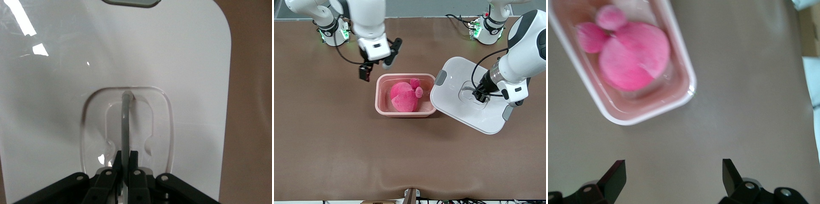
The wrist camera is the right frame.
the toy at (x=633, y=55) left-right relation to gripper: left
fingertip move to the box at (x=684, y=92) (inches; use signs: + is right and up and forward): (0.5, 2.3, 10.0)
depth to the toy at (x=633, y=55) (inches): 13.8
